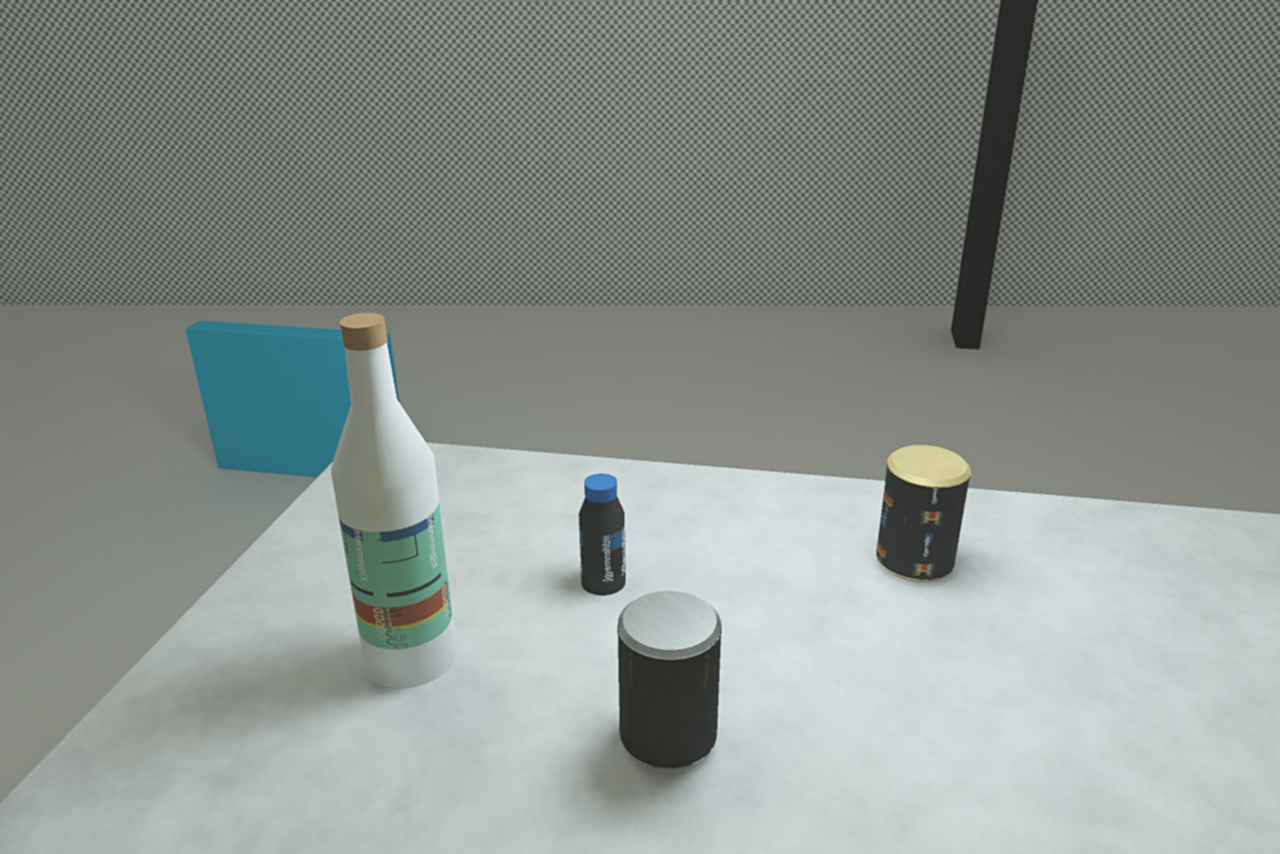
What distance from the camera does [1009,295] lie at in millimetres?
3501

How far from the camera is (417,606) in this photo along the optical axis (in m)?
0.739

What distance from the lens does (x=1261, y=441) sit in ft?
8.376

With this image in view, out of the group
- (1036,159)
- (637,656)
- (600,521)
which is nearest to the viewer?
(637,656)

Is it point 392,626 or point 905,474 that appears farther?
point 905,474

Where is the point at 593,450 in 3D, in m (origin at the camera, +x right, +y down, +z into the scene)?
(-0.123, 0.062, 2.528)

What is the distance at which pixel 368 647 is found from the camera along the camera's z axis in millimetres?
760

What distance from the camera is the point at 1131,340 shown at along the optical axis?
10.522 feet

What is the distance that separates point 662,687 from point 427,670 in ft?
0.725

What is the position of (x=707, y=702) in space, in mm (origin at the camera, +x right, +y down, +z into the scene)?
(48, 195, 673)

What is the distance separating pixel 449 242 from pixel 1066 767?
3.076 meters

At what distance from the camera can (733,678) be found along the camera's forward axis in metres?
0.777

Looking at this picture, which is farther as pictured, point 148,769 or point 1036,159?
point 1036,159

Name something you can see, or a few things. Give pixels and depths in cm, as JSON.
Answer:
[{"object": "can", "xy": [922, 512], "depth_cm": 85.6}]

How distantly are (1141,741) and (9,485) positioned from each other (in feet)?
8.423

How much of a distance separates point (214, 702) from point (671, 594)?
0.378m

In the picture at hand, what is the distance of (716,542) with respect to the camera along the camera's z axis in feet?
3.131

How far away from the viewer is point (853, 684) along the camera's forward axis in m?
0.770
